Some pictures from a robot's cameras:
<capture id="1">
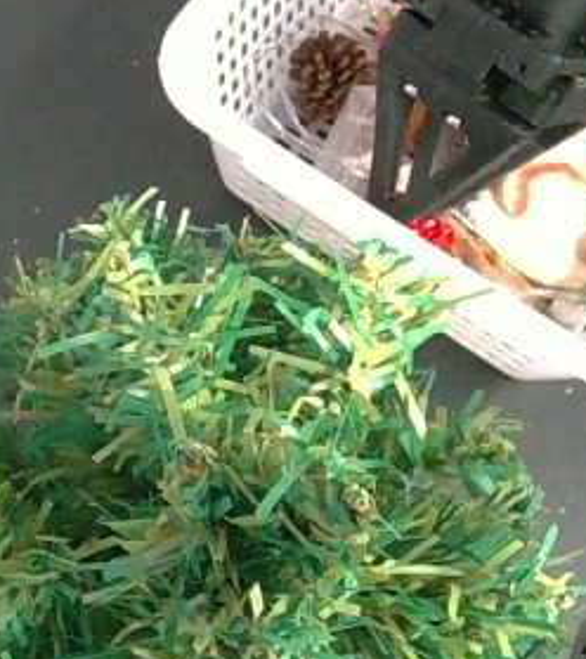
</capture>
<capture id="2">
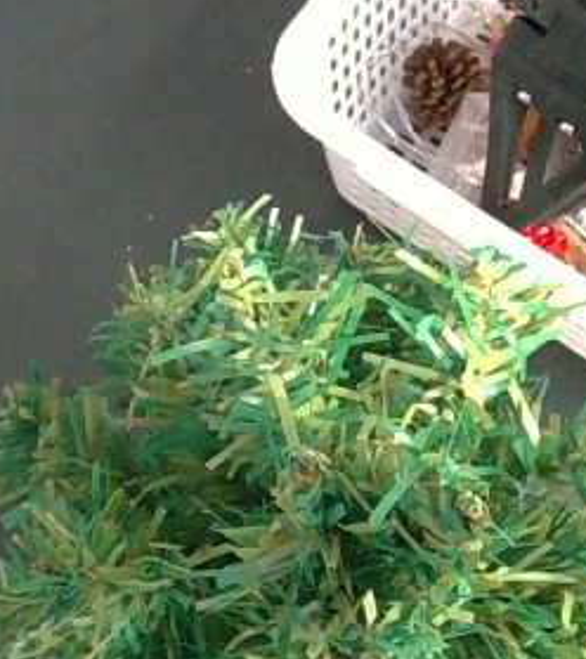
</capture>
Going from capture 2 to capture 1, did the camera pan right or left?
right

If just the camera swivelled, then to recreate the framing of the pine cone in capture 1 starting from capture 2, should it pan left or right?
right

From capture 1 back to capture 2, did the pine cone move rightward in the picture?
yes

